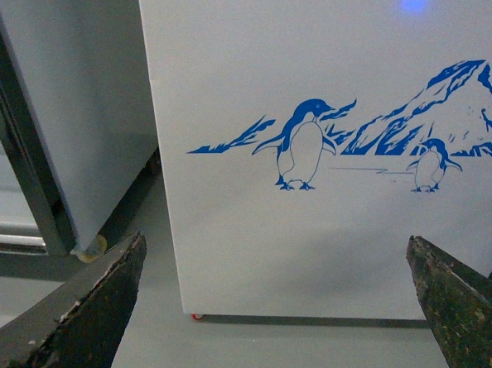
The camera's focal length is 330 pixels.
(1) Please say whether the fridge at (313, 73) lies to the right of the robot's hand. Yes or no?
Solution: yes
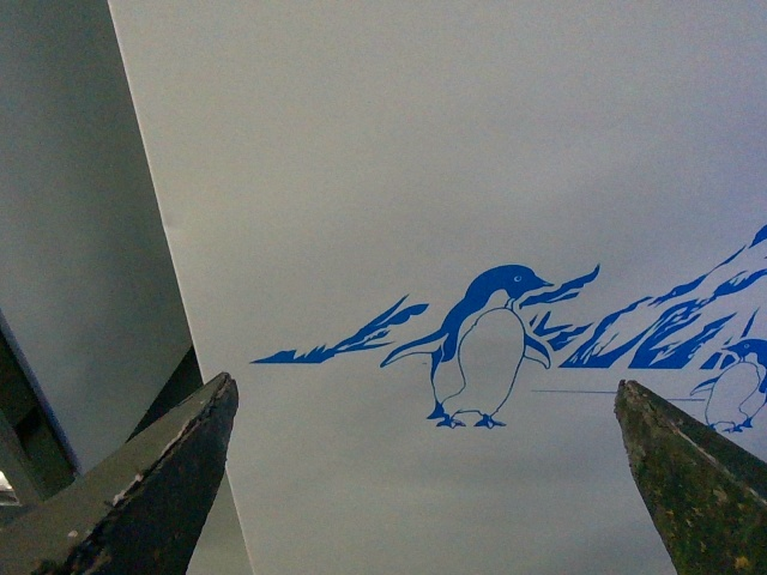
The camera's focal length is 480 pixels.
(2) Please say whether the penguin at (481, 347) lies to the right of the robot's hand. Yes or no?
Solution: yes
